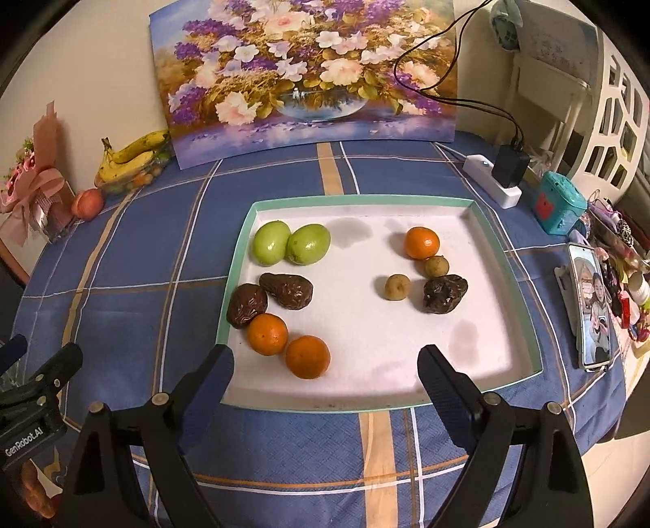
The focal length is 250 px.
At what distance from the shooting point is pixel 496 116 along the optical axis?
0.420 metres

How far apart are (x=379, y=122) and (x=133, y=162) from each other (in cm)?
51.9

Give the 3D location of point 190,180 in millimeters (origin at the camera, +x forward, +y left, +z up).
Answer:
(393, 251, 186)

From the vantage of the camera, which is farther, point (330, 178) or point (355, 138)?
point (355, 138)

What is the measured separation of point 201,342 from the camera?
8.78 inches

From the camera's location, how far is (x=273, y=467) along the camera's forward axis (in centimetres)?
15.6

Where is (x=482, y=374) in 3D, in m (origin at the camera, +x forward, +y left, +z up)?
(0.185, -0.148, -0.089)

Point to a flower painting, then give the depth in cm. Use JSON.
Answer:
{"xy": [309, 73], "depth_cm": 32.9}

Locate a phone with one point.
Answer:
(591, 309)

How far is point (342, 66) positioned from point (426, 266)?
382mm

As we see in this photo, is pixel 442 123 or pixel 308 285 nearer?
pixel 308 285

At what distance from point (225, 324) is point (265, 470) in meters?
0.133

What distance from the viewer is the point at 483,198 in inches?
12.79

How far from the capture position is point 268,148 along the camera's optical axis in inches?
16.75

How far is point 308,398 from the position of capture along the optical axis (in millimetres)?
190

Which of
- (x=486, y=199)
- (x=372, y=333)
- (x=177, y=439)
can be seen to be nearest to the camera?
(x=177, y=439)

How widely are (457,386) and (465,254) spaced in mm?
235

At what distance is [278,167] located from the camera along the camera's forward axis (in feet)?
1.243

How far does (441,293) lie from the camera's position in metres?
0.204
